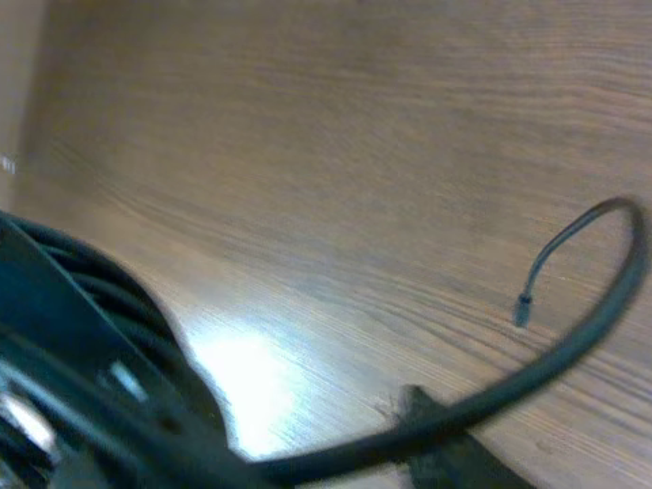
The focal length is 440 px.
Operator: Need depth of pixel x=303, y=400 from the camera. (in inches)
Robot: 15.0 in
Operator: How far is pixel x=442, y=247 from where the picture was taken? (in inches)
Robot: 12.8 in
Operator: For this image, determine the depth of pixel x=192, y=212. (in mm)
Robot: 475 mm
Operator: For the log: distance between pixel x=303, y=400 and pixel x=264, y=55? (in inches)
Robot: 13.0 in
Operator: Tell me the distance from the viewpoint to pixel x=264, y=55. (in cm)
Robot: 43.3 cm
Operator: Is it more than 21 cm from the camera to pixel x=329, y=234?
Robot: yep
